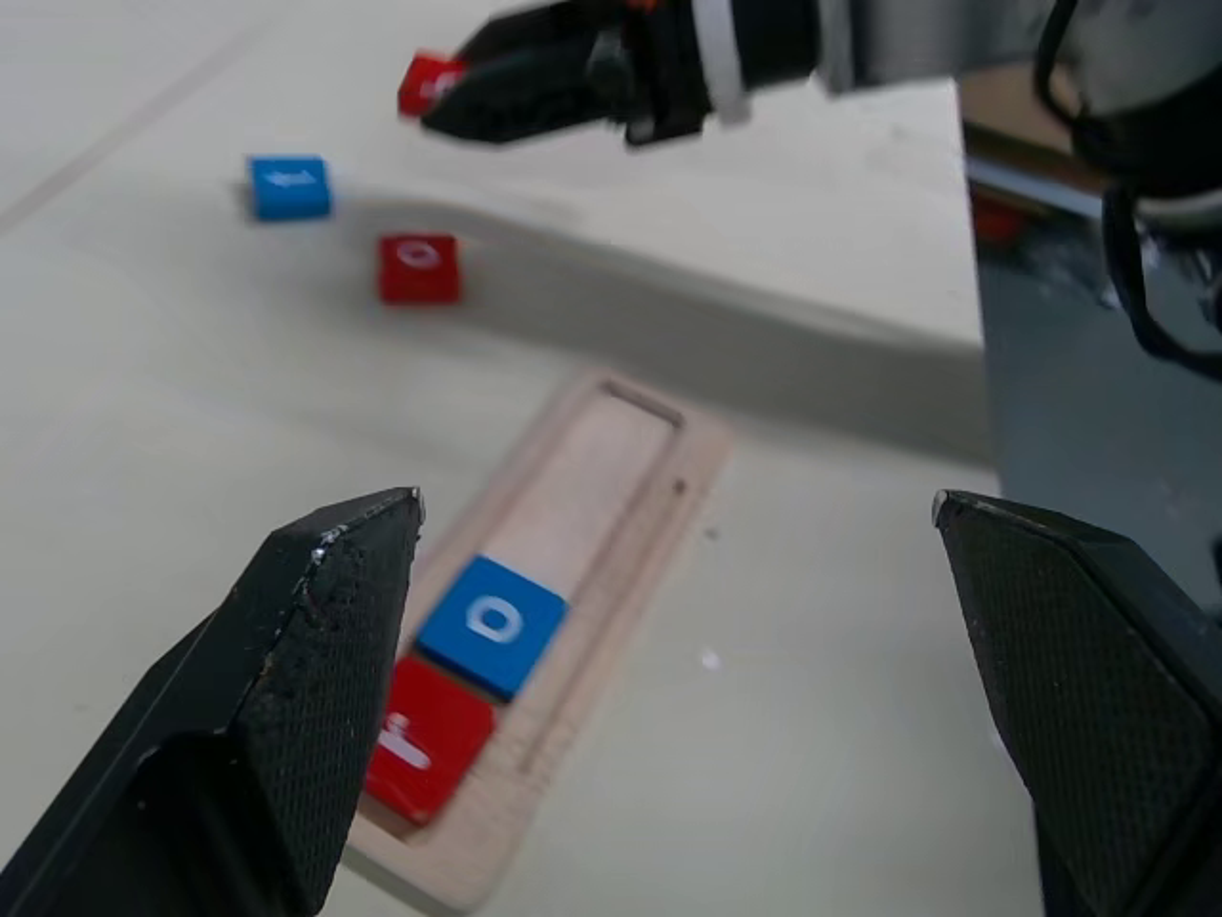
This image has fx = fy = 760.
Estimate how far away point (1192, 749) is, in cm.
6.0
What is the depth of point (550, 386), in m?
0.272
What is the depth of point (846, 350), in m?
0.309
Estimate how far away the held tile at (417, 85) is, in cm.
28.9
